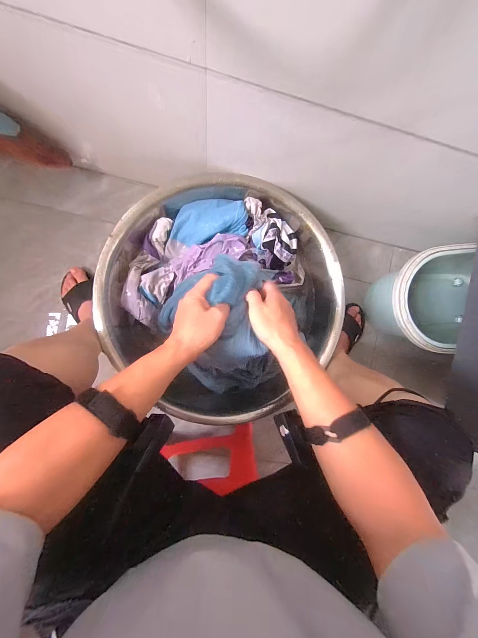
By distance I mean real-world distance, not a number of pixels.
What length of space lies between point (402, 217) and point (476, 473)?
941 mm

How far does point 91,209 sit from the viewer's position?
71.8 cm

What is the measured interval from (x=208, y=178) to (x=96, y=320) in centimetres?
40.8

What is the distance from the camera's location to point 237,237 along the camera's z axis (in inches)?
23.37

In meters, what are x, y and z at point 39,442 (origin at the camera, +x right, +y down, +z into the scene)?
(-0.189, 0.117, 0.236)

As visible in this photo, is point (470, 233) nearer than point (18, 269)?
Yes

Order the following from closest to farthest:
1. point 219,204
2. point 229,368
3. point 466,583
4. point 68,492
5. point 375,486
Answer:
point 466,583, point 68,492, point 375,486, point 219,204, point 229,368

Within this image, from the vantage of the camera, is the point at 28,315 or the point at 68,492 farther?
the point at 28,315

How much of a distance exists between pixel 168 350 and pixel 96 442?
12.0 cm

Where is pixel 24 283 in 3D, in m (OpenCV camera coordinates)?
(-0.591, -0.097, 0.689)

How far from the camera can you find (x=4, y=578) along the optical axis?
157mm

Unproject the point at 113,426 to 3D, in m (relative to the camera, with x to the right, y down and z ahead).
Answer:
(-0.134, 0.115, 0.268)

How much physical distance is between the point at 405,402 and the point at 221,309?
0.30 m

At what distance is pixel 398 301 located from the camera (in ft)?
1.92

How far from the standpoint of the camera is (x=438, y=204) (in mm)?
623

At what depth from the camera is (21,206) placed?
2.253ft

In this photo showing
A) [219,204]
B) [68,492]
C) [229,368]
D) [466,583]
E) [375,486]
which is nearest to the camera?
[466,583]

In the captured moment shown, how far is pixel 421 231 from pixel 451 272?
0.31 m

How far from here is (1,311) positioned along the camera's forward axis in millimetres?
684

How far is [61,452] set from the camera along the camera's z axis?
234 millimetres

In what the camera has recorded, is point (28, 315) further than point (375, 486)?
Yes

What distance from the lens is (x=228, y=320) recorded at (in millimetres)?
376

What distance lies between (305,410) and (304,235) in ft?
1.58
